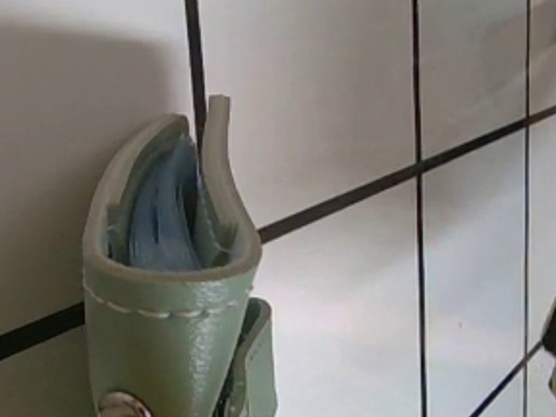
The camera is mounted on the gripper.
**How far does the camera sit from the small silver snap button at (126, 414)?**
7.5 centimetres

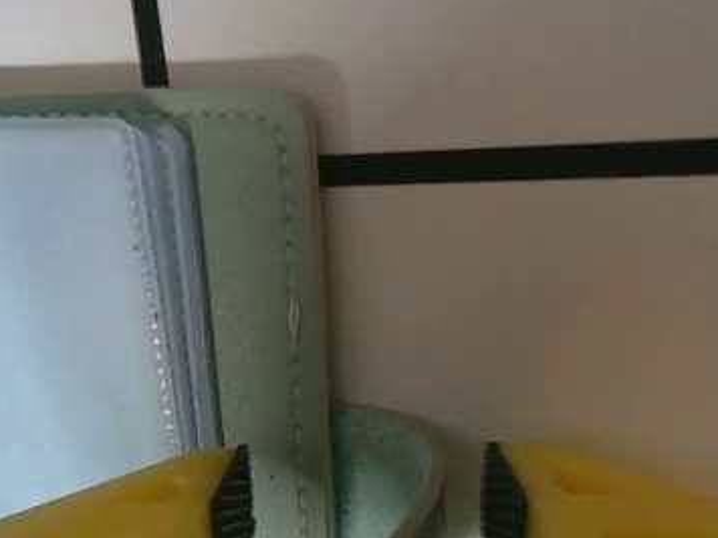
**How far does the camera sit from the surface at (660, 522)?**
7.2 centimetres

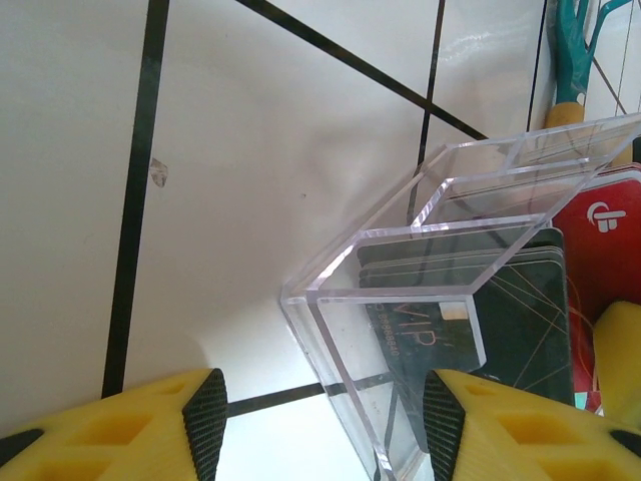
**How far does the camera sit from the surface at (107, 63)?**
7.3 centimetres

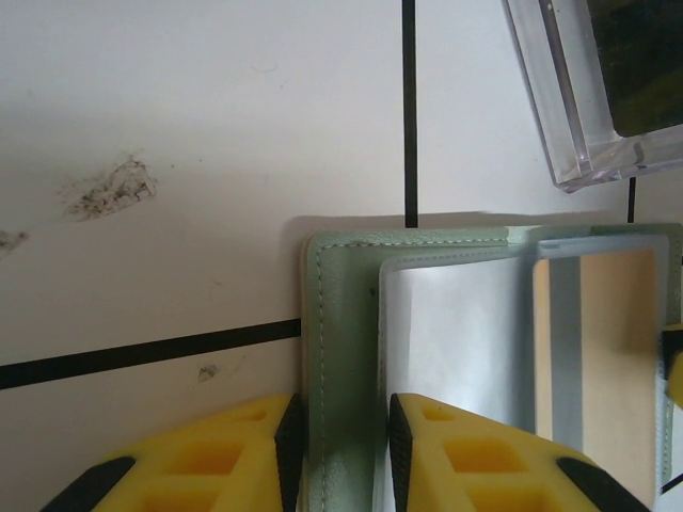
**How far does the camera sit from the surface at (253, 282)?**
8.7 centimetres

